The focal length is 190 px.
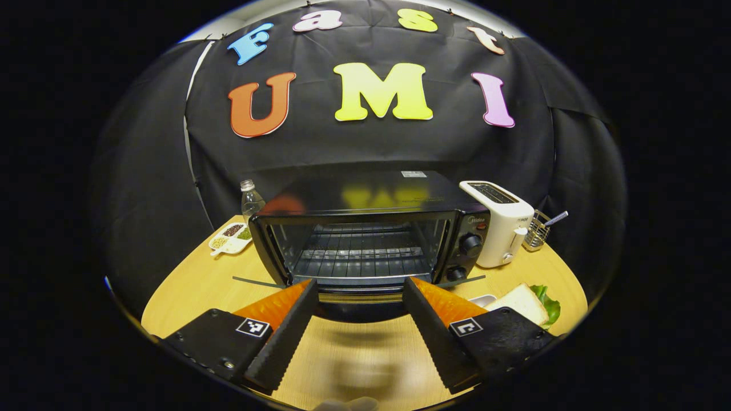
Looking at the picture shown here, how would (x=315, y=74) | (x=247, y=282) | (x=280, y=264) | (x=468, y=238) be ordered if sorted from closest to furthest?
(x=468, y=238) < (x=280, y=264) < (x=247, y=282) < (x=315, y=74)

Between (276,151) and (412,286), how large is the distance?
2.038 feet

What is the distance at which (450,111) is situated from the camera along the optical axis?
49.9 centimetres

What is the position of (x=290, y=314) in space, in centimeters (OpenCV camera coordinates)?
(-4.5, 7.3, 8.7)

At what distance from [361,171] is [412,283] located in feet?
1.62

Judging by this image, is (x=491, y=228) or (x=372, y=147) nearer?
(x=491, y=228)

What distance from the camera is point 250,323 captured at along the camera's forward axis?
0.06 m

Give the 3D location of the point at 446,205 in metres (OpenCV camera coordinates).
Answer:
(0.101, -0.005, 0.207)

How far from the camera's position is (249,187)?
0.30 metres

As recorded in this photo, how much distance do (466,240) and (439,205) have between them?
65 mm

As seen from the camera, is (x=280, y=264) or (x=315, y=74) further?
(x=315, y=74)

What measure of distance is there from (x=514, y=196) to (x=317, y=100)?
652 mm

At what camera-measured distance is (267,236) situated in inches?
8.49

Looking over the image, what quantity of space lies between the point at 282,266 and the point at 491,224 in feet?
1.19

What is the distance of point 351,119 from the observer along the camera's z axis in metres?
0.53

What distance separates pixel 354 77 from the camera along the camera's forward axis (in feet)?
1.55

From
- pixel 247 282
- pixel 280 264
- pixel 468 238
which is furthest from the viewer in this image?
pixel 247 282

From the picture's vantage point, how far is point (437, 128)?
0.53m

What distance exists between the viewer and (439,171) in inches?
22.55

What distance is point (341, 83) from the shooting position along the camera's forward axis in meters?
0.48

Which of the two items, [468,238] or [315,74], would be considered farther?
[315,74]

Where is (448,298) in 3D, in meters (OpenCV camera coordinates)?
(0.059, 0.071, 0.104)
